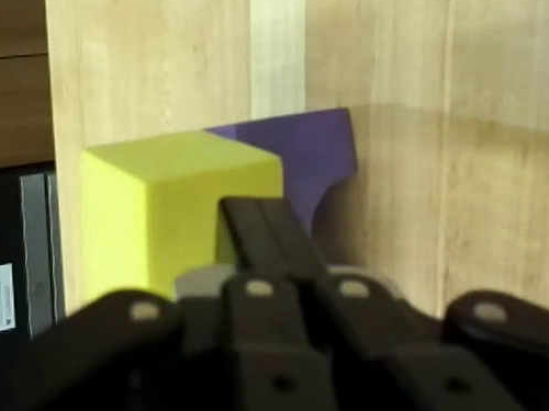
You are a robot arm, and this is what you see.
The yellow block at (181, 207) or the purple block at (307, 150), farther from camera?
the purple block
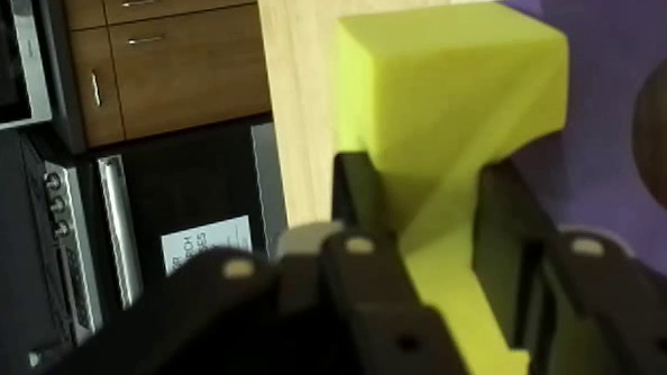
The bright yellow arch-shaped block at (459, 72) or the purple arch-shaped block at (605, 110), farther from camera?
the purple arch-shaped block
